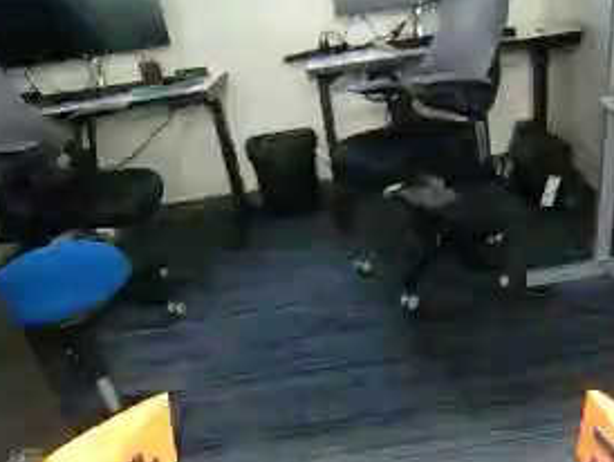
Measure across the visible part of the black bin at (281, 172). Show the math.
True size ~ 31.7 cm
Endpoints: (255, 174), (316, 171)
Size in pixels = sqrt((316 - 255)**2 + (174 - 171)**2) = 61 px
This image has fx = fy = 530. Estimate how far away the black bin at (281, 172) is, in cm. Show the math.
Depth = focal length * true size / size in pixels = 530 * 31.7 / 61 = 275.4 cm
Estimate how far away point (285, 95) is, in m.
2.85
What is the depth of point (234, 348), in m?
1.84
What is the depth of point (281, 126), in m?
2.93
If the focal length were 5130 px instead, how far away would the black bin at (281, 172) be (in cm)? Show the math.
Depth = focal length * true size / size in pixels = 5130 * 31.7 / 61 = 2665.9 cm
